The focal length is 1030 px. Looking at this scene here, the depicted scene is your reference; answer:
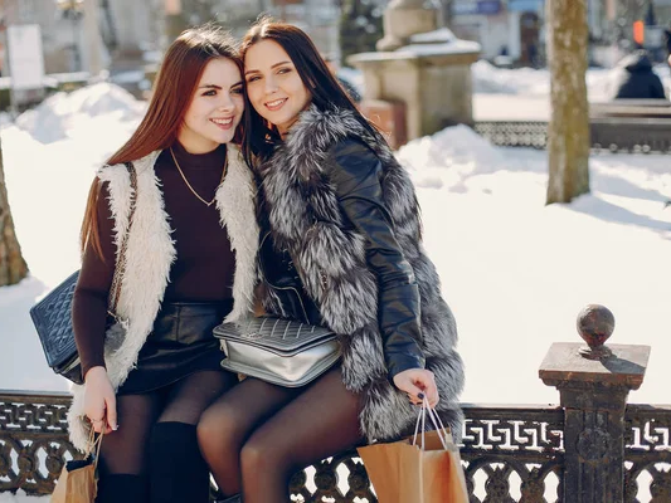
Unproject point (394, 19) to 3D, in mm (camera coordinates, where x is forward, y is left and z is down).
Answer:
(14746, -846, -3322)

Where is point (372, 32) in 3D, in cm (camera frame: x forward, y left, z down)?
(3108, -110, -662)

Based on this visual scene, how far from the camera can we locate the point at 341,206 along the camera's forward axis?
3.37 metres

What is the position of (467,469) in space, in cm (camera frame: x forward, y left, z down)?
(373, -48, 79)

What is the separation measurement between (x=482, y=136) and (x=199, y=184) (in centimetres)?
1163

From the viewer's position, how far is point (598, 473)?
360cm

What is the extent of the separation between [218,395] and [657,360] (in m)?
3.01

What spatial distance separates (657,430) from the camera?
13.1ft

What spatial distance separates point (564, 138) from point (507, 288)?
3631mm

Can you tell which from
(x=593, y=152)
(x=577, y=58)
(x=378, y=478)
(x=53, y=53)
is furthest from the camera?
(x=53, y=53)

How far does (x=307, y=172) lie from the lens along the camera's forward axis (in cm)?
342

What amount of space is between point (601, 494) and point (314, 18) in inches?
1813

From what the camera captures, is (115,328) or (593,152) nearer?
(115,328)

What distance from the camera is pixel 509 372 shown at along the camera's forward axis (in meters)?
5.52

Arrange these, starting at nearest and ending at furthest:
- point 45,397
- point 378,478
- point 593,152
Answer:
point 378,478 < point 45,397 < point 593,152

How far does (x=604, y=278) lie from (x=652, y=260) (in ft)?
2.12

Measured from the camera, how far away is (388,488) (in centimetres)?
325

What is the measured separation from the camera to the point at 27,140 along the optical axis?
15.1m

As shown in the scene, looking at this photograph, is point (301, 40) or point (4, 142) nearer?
point (301, 40)

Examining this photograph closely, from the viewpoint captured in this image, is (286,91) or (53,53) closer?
(286,91)

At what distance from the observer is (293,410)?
325 centimetres

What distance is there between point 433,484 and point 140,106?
16328mm

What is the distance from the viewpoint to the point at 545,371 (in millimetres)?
3544
